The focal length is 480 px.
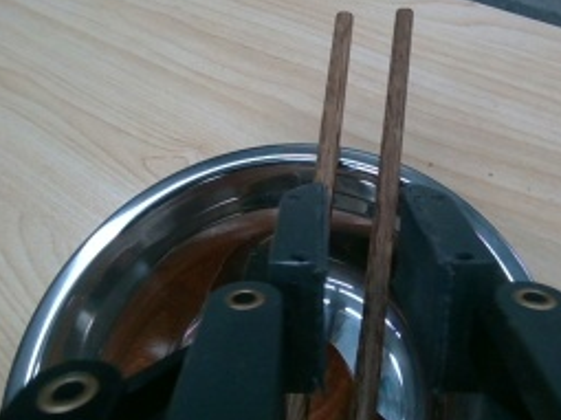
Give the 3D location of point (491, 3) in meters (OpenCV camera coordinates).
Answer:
(0.559, -0.547, 1.195)

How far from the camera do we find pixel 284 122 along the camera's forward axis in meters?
0.230

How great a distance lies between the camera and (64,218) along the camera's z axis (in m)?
0.214

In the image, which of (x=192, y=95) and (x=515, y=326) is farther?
(x=192, y=95)

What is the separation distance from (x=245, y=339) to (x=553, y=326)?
4.1 cm

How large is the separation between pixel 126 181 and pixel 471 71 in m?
0.177

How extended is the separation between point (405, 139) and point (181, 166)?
0.104 m

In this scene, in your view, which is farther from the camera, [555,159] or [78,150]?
[78,150]

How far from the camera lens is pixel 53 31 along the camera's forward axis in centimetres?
29.2

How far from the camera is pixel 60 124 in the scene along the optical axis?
24.7cm

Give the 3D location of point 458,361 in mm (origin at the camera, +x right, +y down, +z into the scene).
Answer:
(30, 25, 78)

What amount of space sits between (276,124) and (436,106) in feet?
0.256

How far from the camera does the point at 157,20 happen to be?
28.7 centimetres

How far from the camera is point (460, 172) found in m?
0.202

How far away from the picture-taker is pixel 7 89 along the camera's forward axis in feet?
0.874

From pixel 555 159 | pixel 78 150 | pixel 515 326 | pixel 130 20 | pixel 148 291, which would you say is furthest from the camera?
pixel 130 20

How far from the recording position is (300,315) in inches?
3.01

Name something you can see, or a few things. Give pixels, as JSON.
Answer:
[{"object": "chopsticks", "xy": [388, 128]}]
